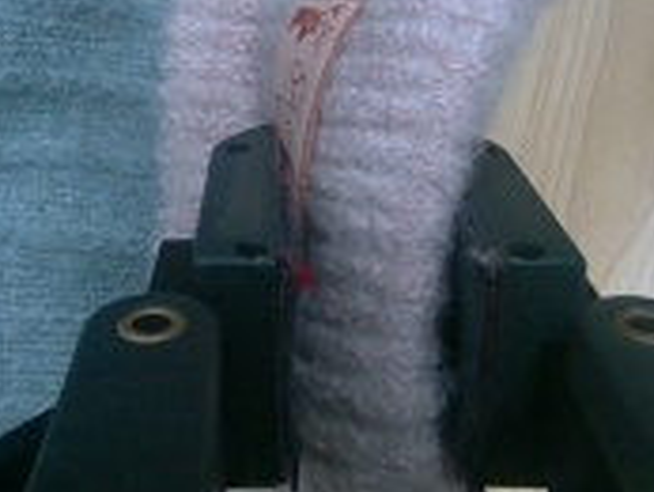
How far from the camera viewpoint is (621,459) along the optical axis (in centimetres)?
6.5

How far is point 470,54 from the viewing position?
9.4 centimetres

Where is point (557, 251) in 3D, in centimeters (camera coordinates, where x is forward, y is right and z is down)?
(7.8, 2.1, 0.0)

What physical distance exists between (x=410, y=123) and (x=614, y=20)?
7.37 inches

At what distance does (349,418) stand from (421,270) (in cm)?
1.8

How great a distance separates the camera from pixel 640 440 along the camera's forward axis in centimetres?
6.3

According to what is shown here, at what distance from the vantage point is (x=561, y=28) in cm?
25.6

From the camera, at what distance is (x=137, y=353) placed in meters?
0.069

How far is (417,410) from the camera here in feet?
0.298

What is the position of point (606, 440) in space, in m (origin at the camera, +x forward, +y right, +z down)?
(0.068, 0.022, 0.015)

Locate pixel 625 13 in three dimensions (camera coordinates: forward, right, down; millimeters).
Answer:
(253, 92, -72)

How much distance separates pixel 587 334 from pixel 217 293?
0.110ft

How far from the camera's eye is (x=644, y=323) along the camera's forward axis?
0.076m

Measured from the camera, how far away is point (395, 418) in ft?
0.299

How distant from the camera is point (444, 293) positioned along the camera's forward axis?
0.091 metres
